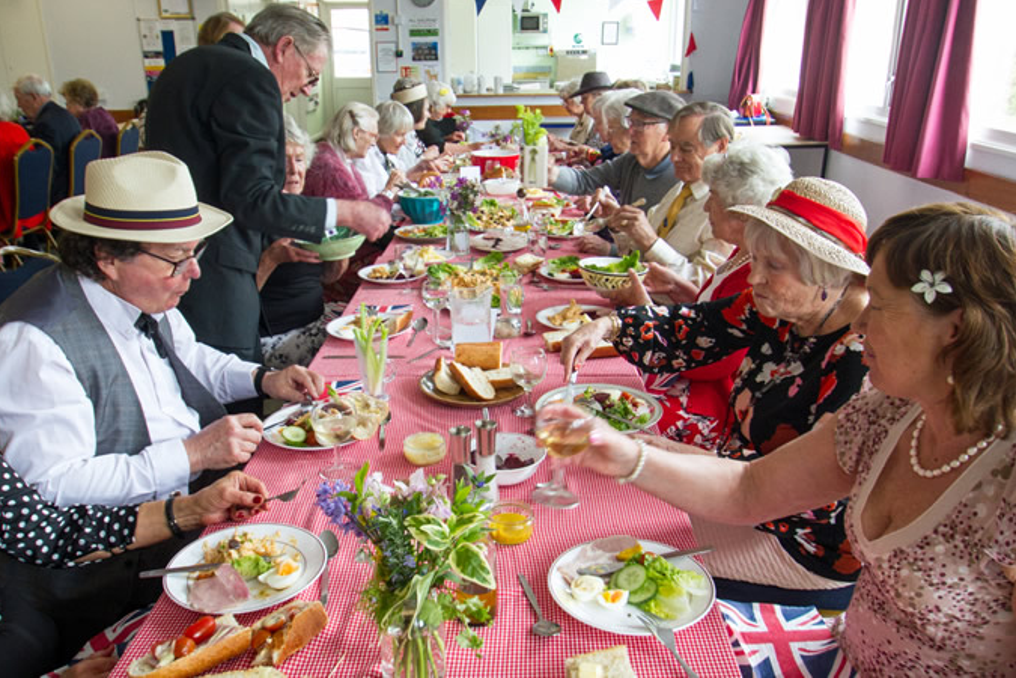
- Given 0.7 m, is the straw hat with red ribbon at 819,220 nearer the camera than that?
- No
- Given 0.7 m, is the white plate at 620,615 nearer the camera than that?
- No
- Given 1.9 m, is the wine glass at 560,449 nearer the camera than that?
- Yes
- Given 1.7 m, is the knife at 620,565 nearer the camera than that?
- Yes
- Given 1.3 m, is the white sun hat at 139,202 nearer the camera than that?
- No
